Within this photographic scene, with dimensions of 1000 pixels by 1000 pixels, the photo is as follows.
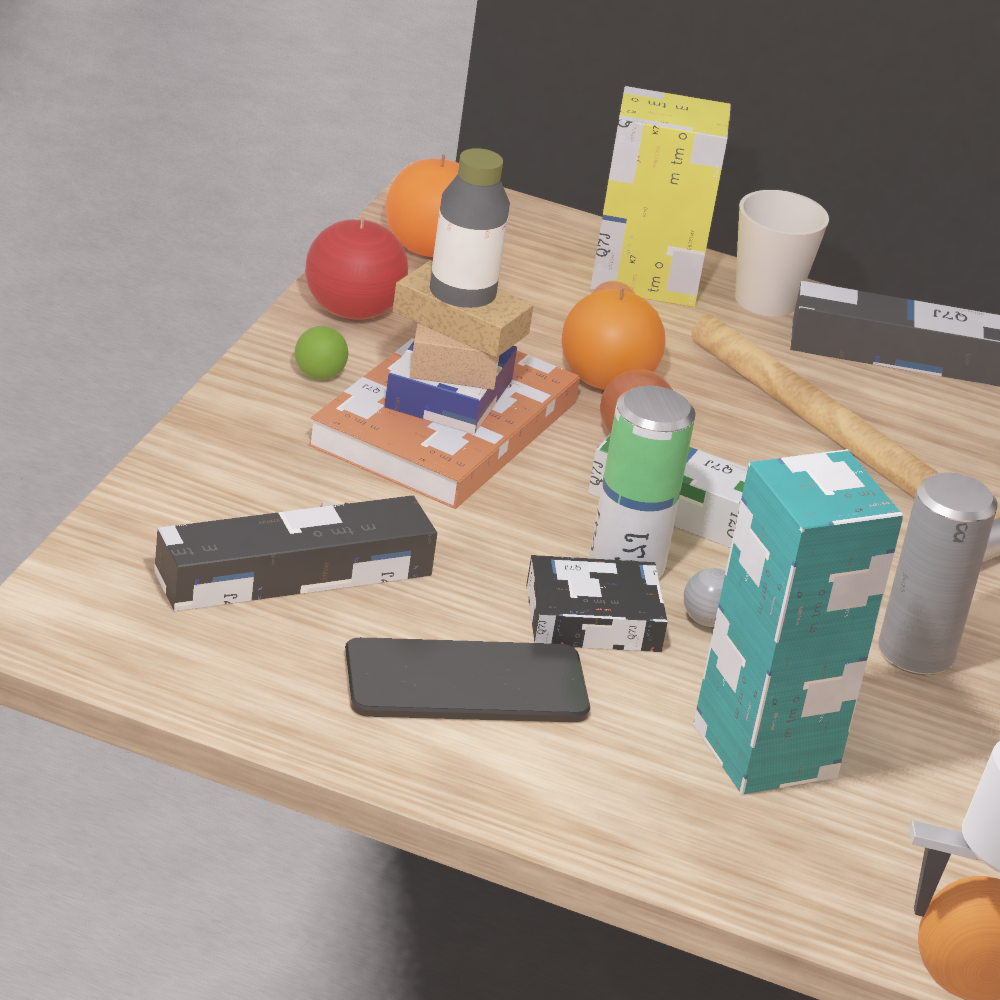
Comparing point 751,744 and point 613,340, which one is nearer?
point 751,744

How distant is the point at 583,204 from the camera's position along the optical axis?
258.3 cm

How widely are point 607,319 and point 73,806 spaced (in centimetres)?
92.1

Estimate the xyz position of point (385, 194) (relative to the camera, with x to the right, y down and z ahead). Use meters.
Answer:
(-0.095, -0.253, 2.390)

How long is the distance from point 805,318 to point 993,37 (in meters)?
0.313

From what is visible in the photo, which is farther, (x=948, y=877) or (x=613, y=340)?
(x=613, y=340)

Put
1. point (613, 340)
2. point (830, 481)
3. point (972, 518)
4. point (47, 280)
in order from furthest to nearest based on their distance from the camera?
1. point (47, 280)
2. point (613, 340)
3. point (972, 518)
4. point (830, 481)

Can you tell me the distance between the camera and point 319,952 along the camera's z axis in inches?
104.93

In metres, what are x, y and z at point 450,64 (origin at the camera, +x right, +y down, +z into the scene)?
(-0.072, -0.638, 4.229)

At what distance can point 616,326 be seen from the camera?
2135 millimetres

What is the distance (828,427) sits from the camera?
7.060 ft

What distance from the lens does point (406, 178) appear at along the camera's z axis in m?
2.279

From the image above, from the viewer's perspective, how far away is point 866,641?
1769 millimetres

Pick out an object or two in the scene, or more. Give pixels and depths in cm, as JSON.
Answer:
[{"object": "ball", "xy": [321, 352], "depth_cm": 211.5}]

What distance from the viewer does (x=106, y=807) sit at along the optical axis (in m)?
2.792

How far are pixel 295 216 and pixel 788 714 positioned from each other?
6.979ft

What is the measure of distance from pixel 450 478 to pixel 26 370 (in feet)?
4.910

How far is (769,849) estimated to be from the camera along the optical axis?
176.7cm
